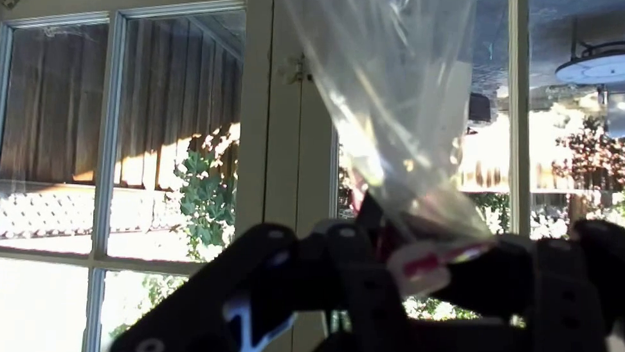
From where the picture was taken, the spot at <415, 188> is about 0.137 m away.
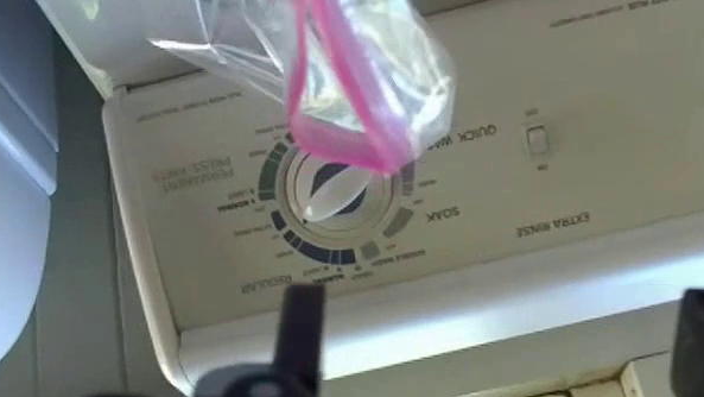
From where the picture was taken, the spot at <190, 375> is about 0.523 m away.
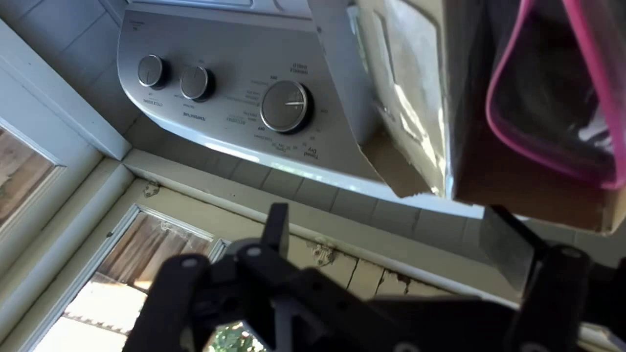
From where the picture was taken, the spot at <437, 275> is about 0.579 m away.
